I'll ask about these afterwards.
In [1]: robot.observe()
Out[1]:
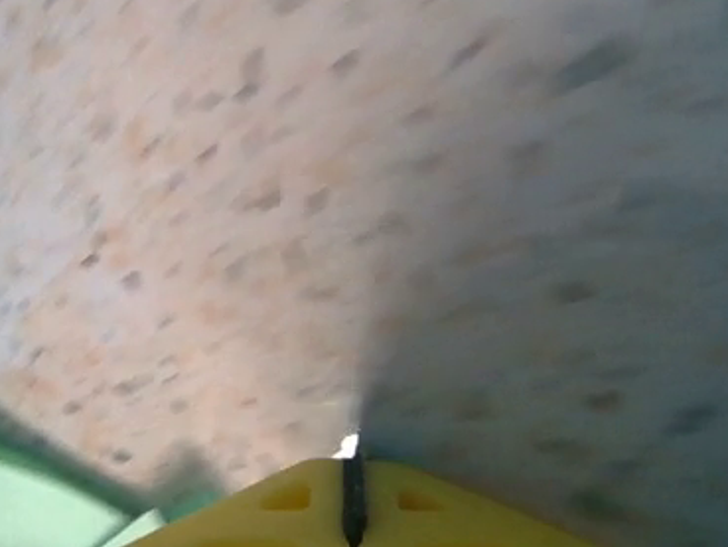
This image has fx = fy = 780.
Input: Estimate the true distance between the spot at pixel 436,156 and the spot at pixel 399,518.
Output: 3.6 cm or so.
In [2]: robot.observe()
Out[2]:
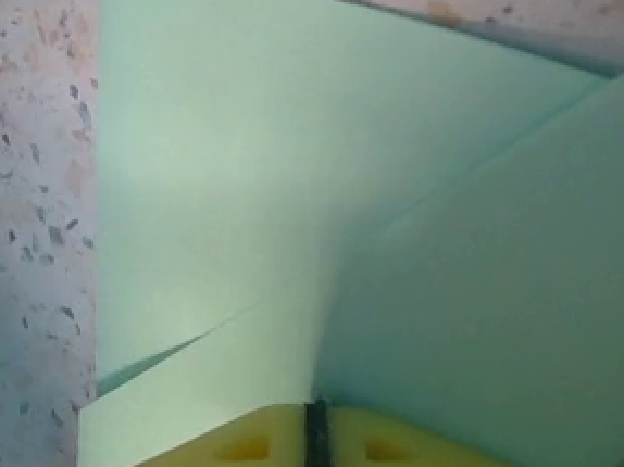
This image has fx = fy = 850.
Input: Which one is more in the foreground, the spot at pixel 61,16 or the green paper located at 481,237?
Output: I'd say the green paper located at 481,237.
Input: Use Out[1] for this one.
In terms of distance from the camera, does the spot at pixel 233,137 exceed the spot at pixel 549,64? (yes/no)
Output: Yes.
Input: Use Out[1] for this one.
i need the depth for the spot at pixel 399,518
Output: 7.7 cm.
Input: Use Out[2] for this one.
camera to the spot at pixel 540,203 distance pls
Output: Approximately 7.3 cm.
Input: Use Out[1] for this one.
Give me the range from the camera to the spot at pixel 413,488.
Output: Depth: 8.4 cm.
